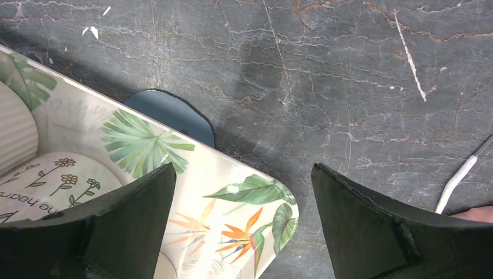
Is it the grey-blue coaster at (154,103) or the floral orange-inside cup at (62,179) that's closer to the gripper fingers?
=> The grey-blue coaster is the closer one.
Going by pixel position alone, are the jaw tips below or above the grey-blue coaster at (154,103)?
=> In the image, the jaw tips are below the grey-blue coaster at (154,103).
